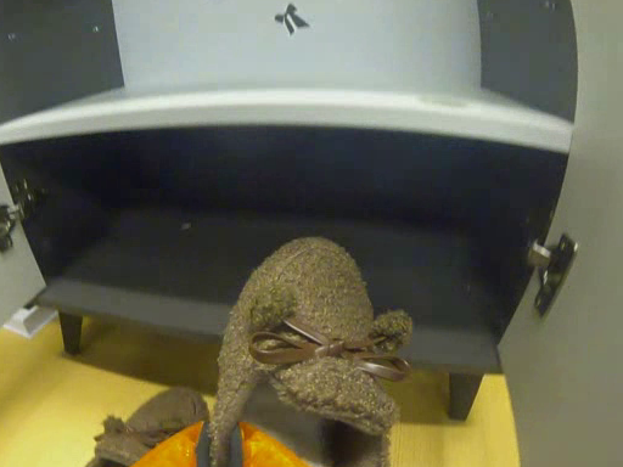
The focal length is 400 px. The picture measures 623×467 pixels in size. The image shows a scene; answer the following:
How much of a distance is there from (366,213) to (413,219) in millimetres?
65

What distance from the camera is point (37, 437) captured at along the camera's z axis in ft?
0.925

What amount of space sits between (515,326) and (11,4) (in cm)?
58.3

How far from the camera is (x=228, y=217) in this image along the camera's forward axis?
50.6 cm

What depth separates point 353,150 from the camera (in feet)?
1.615

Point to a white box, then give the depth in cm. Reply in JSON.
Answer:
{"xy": [33, 318], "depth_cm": 43.2}

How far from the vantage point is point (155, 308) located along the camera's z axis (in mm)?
334

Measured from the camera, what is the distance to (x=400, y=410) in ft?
1.205

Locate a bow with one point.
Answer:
(309, 342)

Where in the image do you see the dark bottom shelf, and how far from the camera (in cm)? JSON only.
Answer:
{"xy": [194, 287], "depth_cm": 36.8}

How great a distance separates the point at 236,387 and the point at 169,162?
0.466 metres

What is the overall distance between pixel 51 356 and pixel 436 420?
0.476 metres

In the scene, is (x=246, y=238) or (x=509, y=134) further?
(x=246, y=238)

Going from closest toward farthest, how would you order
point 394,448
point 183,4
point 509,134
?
point 509,134, point 394,448, point 183,4

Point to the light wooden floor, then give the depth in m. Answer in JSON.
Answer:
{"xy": [0, 427], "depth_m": 0.278}

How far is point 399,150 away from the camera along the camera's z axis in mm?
487

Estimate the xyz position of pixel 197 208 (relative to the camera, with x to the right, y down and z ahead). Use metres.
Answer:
(-0.158, -0.041, 0.529)

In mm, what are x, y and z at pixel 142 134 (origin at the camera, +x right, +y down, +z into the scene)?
(-234, -168, 507)

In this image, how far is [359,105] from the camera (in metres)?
0.209

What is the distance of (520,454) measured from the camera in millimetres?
192
